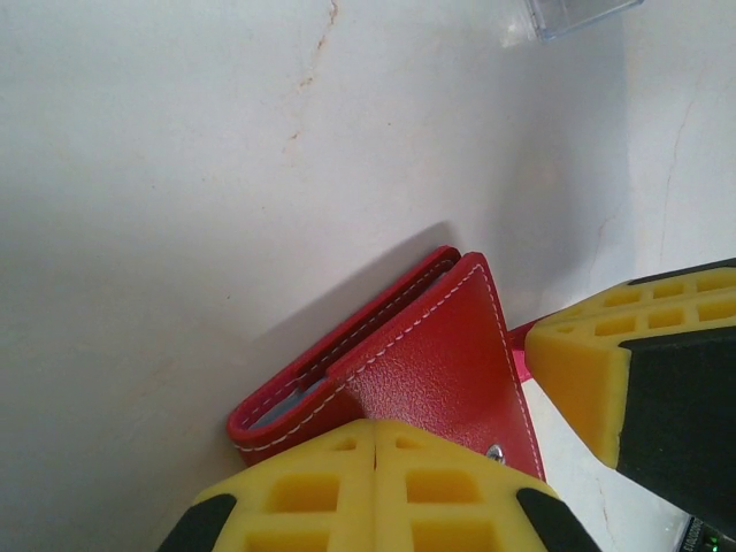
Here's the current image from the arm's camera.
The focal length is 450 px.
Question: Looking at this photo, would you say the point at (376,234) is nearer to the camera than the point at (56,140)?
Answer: no

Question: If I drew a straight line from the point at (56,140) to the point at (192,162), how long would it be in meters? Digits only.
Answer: 0.019

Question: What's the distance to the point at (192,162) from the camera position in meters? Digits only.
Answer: 0.076

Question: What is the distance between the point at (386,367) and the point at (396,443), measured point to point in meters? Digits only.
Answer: 0.020

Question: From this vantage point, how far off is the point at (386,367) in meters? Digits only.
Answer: 0.098

